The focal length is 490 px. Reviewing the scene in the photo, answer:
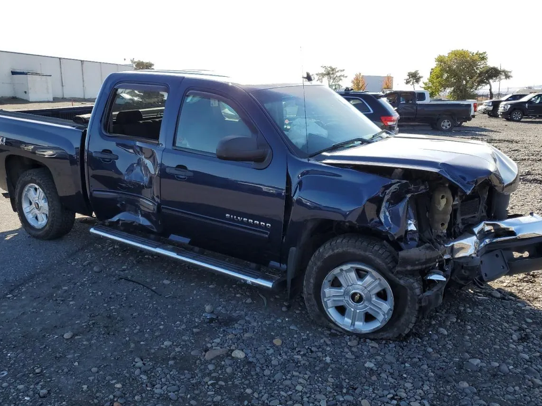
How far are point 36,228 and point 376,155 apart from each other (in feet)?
13.7

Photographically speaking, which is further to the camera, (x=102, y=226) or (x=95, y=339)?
(x=102, y=226)

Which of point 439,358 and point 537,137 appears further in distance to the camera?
point 537,137

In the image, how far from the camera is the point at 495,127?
76.7 ft

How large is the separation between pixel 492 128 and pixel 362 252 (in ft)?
70.9

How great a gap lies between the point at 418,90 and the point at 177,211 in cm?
2040

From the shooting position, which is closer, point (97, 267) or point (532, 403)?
point (532, 403)

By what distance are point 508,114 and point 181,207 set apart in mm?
28162

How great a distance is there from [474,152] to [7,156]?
16.8ft

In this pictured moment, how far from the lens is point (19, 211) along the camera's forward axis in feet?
19.1

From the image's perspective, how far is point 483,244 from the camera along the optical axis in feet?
12.3

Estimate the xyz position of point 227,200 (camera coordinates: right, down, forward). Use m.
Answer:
(-0.37, -0.02, 4.05)

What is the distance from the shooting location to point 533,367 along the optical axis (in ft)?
10.9

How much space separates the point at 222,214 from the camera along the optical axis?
411cm

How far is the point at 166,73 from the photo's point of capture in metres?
4.63

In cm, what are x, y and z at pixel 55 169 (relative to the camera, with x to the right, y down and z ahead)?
(-233, -36, 522)

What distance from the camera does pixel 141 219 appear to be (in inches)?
184

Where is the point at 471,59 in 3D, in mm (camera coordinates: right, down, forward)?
(19624, -13973, 47406)

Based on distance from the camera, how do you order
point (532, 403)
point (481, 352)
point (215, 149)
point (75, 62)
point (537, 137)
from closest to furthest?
point (532, 403), point (481, 352), point (215, 149), point (537, 137), point (75, 62)

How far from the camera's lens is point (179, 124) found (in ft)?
14.2

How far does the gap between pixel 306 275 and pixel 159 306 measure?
137cm

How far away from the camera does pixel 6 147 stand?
5.60m

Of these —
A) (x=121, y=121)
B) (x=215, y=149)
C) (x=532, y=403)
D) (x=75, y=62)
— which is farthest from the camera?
(x=75, y=62)
